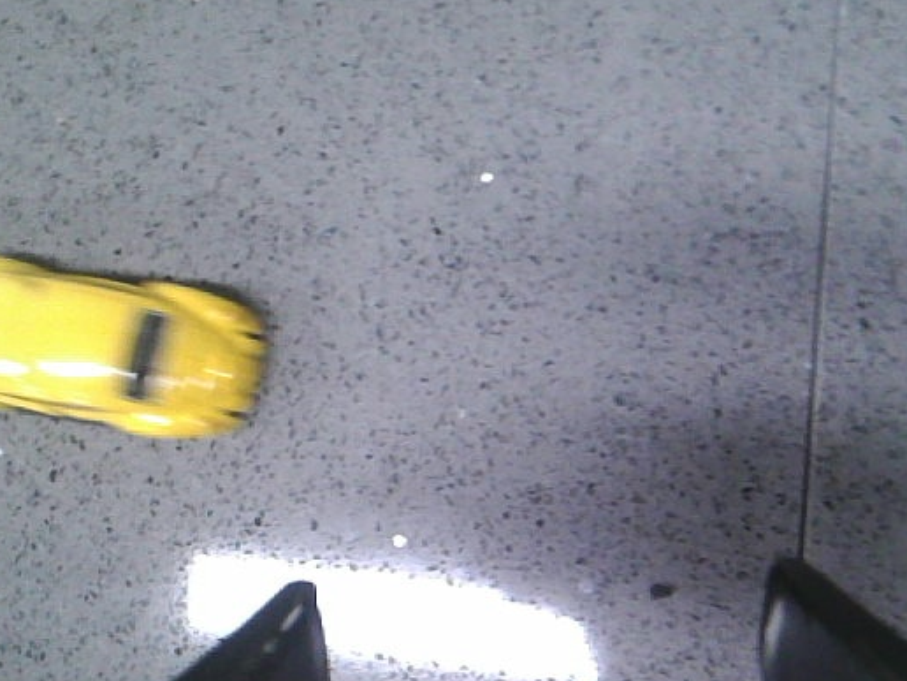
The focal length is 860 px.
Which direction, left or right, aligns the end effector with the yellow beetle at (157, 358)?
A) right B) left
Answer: B
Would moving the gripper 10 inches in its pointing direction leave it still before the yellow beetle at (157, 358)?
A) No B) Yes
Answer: A
